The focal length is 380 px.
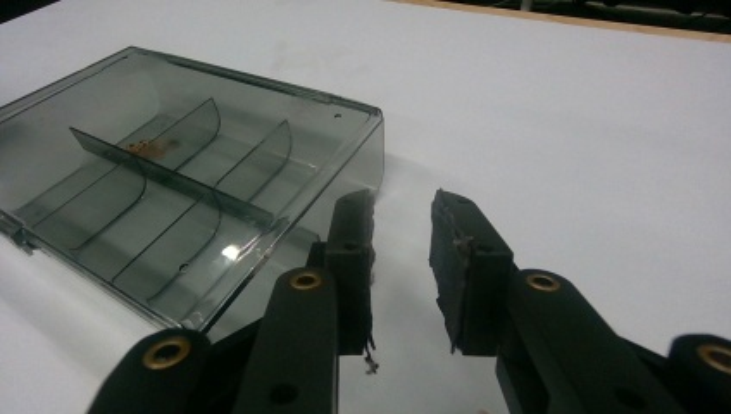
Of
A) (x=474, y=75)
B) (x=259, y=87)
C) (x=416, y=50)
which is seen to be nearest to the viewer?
(x=259, y=87)

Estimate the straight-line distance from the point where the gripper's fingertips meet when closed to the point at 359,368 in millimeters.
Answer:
65

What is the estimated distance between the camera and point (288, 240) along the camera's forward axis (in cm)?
13.4

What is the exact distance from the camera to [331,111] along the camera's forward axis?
0.188 metres

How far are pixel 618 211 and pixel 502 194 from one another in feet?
0.185

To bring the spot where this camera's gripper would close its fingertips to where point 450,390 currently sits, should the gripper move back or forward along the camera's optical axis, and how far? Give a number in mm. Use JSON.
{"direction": "forward", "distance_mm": 25}

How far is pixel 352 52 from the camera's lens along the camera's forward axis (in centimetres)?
31.8

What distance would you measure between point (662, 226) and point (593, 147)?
0.061 meters

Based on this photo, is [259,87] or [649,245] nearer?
[649,245]

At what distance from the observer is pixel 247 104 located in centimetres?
21.9

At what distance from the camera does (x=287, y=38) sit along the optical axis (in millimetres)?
345

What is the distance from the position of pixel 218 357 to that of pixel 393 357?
9.7 centimetres

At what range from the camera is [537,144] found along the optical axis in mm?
225

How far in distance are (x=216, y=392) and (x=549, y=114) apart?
251mm

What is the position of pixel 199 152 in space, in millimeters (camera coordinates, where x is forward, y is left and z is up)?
(236, 105, 34)

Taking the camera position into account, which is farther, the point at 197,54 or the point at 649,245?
the point at 197,54

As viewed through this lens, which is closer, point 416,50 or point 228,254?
point 228,254

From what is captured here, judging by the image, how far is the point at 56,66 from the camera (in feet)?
1.104

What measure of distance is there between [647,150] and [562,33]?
0.509 ft

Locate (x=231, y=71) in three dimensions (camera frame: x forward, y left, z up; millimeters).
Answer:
(213, 76, 77)

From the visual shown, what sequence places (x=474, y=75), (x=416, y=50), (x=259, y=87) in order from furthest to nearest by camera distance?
(x=416, y=50) → (x=474, y=75) → (x=259, y=87)

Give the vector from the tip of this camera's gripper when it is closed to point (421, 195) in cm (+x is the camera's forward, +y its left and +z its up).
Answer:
(9.1, -2.2, 1.2)

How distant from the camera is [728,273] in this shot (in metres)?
0.162

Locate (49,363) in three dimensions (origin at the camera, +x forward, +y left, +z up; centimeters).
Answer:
(15.3, 13.0, -6.4)

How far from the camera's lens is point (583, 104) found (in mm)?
250

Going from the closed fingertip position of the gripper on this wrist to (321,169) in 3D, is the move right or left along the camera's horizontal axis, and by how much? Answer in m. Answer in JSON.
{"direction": "left", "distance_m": 0.026}

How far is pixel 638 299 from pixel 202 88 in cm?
25.3
